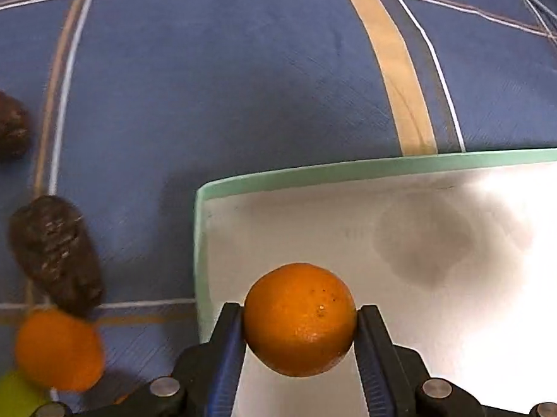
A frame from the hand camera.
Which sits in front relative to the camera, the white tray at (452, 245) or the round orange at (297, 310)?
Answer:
the round orange
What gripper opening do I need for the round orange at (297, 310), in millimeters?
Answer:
32 millimeters
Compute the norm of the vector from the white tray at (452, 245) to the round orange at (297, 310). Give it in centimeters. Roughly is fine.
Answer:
12 centimeters
